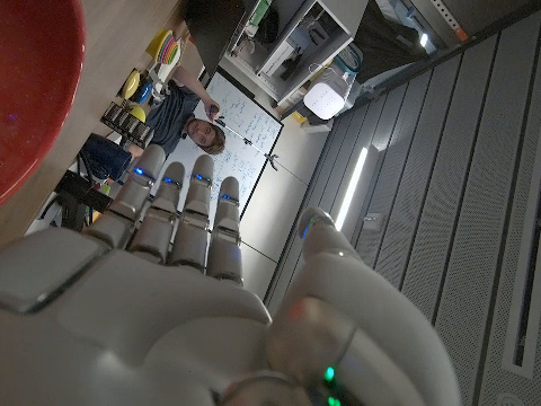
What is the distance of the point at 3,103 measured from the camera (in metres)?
0.158

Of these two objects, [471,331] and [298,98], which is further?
[298,98]

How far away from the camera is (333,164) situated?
266.4cm

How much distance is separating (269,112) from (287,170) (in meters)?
0.577

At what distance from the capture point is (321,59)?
1999 mm

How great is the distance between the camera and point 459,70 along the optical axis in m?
1.991

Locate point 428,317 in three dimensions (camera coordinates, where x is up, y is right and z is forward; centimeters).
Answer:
(-53.1, 77.5, 136.5)

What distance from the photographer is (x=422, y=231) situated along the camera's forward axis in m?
1.621

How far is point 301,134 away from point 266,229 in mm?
1036

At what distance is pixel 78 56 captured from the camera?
16.4 cm

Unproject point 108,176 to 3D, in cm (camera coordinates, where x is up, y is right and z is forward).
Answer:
(6.1, -40.2, 56.9)

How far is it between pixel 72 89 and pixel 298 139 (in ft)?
8.828

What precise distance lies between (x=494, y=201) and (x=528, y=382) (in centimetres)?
73.6

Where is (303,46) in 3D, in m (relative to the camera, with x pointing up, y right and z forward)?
(1.194, 0.256, 2.161)

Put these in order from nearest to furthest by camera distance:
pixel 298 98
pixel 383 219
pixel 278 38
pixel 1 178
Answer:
pixel 1 178
pixel 383 219
pixel 278 38
pixel 298 98

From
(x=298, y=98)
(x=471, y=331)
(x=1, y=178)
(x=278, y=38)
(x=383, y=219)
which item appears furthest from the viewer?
(x=298, y=98)

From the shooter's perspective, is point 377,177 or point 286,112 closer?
point 377,177

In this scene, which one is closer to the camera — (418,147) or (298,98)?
(418,147)

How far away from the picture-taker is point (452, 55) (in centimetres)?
207.4

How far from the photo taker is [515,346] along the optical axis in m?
1.099

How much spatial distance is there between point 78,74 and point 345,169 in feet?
8.041

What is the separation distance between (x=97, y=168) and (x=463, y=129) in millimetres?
2001

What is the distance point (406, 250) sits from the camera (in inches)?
64.15
